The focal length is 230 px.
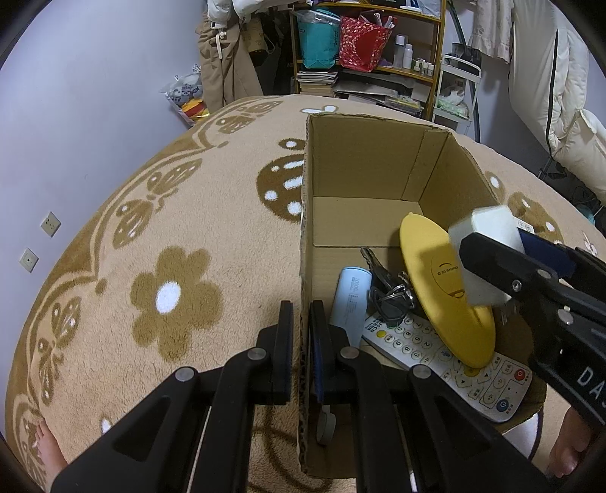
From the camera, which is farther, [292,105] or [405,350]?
[292,105]

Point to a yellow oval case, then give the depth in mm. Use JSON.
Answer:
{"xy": [436, 273], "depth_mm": 146}

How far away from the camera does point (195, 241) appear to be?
0.24m

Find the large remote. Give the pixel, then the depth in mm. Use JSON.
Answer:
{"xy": [451, 360], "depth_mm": 114}

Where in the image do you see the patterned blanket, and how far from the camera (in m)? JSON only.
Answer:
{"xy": [152, 235], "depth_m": 0.255}

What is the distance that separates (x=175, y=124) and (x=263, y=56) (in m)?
0.58

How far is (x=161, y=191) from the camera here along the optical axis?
0.31m

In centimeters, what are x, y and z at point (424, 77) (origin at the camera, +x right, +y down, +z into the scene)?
(55.4, -75.3, 72.1)

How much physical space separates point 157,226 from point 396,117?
0.49 m

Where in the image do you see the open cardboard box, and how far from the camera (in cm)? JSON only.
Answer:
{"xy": [364, 159], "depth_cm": 21.5}

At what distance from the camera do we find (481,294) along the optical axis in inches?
3.60

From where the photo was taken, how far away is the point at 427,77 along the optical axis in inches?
28.31

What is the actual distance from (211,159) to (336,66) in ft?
3.08

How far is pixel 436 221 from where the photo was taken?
0.22 metres

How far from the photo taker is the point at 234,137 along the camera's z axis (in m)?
0.38

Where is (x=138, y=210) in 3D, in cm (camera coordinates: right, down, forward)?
(-24.3, -5.6, 29.0)

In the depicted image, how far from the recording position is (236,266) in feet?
0.72

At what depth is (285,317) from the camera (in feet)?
0.33

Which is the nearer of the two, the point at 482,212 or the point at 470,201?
the point at 482,212

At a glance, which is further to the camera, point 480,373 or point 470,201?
point 470,201

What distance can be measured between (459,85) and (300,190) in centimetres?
119.1
